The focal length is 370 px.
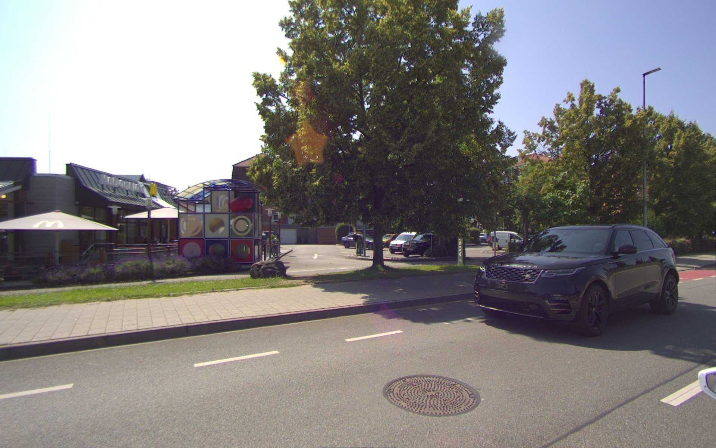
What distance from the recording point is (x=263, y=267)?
35.9 feet

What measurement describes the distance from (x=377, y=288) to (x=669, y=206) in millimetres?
31006

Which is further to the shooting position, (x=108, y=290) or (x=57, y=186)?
(x=57, y=186)

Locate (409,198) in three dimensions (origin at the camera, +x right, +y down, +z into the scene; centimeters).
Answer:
(179, -101, 1347)

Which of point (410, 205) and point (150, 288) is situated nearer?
point (150, 288)

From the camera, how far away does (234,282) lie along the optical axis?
29.7 feet

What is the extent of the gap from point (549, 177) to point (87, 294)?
2362 cm

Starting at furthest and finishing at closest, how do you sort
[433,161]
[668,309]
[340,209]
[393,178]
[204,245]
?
[204,245] > [393,178] > [340,209] > [433,161] > [668,309]

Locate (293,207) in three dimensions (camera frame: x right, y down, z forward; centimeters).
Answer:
(-231, -64, 1261)

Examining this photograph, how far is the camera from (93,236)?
2191 centimetres

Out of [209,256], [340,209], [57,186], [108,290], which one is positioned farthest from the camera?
[57,186]

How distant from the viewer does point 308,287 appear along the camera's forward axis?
8.75 meters

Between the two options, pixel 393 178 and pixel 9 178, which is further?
pixel 9 178

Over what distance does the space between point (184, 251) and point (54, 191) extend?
8066mm

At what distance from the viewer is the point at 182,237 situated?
1793 centimetres

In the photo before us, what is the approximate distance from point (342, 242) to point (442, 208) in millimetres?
23818

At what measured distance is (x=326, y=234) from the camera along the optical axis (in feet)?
168

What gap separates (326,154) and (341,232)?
32.8 metres

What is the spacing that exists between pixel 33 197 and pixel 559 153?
3036 cm

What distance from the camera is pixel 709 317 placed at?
6442 mm

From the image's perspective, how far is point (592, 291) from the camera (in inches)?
215

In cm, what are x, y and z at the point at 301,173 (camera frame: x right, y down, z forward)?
(-192, -165, 1191)

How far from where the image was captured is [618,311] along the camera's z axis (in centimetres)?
684
